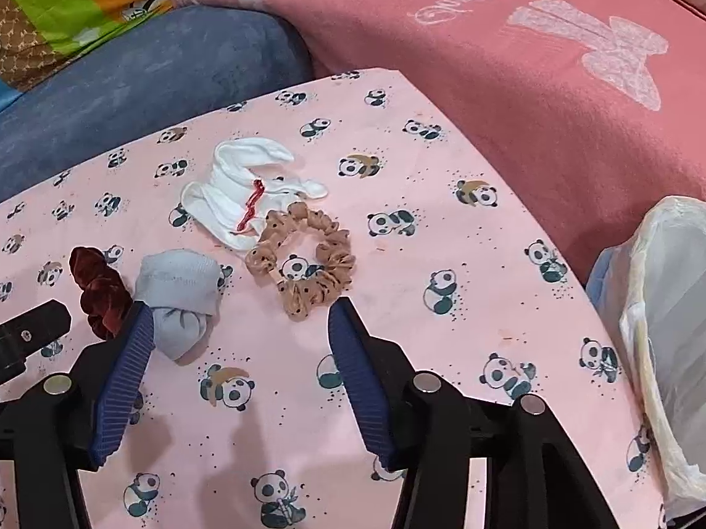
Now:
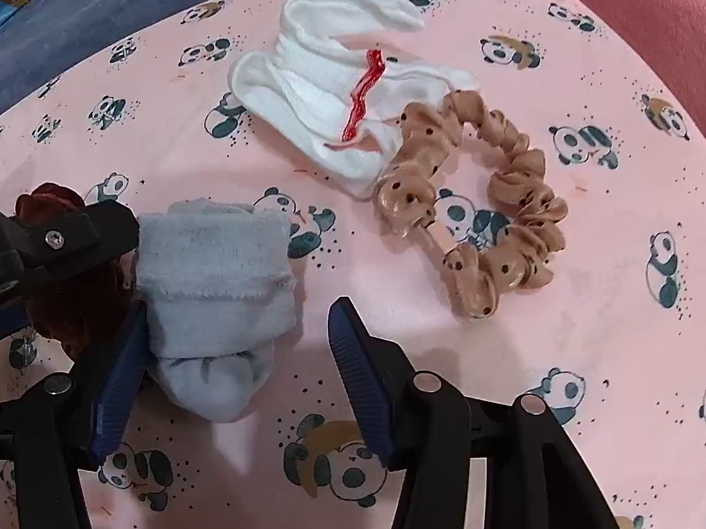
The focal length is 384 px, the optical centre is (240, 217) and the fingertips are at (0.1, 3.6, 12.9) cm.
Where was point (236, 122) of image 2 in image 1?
[186, 217]
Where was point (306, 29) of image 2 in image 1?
[228, 162]
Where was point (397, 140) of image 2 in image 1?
[265, 229]
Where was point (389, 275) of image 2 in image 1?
[256, 297]
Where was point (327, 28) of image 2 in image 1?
[241, 161]
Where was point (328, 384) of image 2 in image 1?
[223, 350]
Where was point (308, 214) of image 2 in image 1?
[220, 268]
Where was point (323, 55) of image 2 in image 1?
[234, 180]
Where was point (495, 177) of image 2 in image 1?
[318, 246]
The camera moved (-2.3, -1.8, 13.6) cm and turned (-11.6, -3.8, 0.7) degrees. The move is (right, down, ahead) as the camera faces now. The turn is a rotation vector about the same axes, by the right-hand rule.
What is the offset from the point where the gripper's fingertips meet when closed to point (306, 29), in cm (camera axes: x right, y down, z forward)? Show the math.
Match in image 1: (228, 162)
Lens distortion: too large to triangulate
Depth ≈ 16.6 cm
Right of the camera ≈ 3.2 cm
Down from the camera ≈ -9.0 cm
From the fingertips = (right, down, depth) − fingertips = (3.2, -9.0, 16.6) − (0.1, 3.6, 12.9) = (3.1, -12.6, 3.7) cm
Between the fingers? no
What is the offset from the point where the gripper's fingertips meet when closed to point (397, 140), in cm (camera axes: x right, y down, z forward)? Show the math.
Match in image 1: (265, 229)
Lens distortion: too large to triangulate
Depth ≈ 13.2 cm
Right of the camera ≈ 5.8 cm
Down from the camera ≈ -2.9 cm
From the fingertips = (right, down, depth) − fingertips = (5.8, -2.9, 13.2) − (0.1, 3.6, 12.9) = (5.7, -6.5, 0.3) cm
Between the fingers? no
